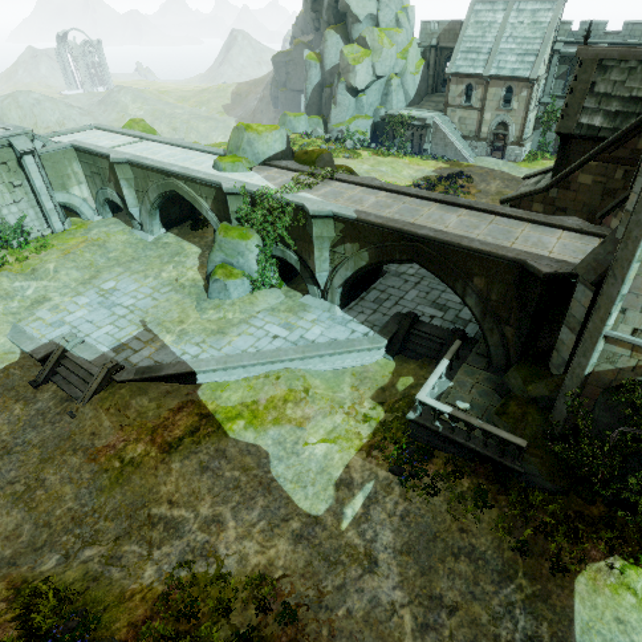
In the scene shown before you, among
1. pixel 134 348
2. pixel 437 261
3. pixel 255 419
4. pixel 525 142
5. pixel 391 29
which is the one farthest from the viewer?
pixel 391 29

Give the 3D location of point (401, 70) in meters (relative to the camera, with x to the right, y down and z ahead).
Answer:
(8.85, -27.23, 45.08)

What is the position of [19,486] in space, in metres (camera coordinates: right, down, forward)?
(-10.03, 5.51, 15.07)

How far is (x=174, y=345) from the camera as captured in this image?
1886cm

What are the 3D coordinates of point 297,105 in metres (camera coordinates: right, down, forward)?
(-3.59, -35.68, 69.77)

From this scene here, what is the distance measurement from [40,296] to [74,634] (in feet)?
55.3

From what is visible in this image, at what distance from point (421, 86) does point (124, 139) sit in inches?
1294

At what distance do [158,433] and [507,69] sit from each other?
42.3 m

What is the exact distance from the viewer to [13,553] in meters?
13.7

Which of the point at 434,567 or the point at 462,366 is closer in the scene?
the point at 434,567

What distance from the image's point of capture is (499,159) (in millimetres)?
42062

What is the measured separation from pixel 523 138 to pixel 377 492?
39.7 metres

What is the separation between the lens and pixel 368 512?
13590 millimetres

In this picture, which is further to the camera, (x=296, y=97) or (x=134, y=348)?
(x=296, y=97)

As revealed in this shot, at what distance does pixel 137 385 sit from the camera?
57.1 feet

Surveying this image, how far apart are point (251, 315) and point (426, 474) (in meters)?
10.7

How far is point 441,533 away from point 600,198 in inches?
618

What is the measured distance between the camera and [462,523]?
12.8 meters

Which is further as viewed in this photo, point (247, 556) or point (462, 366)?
point (462, 366)

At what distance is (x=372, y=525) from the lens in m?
13.3

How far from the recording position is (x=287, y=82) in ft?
222

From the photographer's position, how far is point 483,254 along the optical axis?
14.4m

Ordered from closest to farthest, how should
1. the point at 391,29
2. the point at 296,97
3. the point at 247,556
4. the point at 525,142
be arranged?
the point at 247,556
the point at 525,142
the point at 391,29
the point at 296,97
